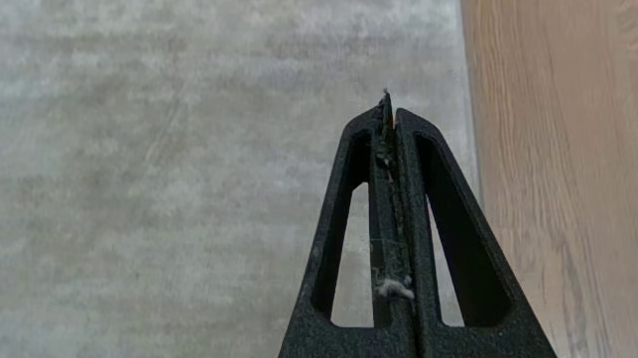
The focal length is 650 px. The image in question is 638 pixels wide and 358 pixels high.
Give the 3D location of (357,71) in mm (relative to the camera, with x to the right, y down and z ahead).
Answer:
(62, -168, 1010)

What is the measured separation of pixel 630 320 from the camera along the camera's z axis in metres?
0.779

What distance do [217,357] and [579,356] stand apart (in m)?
0.426

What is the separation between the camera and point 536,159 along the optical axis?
91.4 cm

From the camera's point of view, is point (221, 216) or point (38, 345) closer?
point (38, 345)

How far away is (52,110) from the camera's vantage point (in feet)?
3.221

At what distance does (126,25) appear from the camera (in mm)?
1080

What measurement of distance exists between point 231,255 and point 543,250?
1.324 ft

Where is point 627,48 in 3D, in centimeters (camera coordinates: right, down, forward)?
(50.5, -21.4, 103.5)

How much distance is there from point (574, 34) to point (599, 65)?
0.077m

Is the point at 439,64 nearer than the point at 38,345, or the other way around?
the point at 38,345

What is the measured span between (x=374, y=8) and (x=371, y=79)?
6.85 inches

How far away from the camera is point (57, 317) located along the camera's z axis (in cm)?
80.3

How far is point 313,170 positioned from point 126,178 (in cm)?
26.1

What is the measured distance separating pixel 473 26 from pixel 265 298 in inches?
22.80

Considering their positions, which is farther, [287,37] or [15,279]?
[287,37]

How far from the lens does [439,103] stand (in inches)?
38.05

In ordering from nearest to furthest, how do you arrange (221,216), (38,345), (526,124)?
(38,345) → (221,216) → (526,124)

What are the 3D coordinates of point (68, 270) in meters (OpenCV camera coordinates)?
(-0.319, 0.117, 0.838)

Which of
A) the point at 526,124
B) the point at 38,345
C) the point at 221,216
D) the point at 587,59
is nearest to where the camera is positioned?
the point at 38,345

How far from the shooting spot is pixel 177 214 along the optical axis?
876 millimetres

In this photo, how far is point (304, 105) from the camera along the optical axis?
97.6cm

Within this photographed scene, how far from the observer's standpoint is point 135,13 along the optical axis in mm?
1095
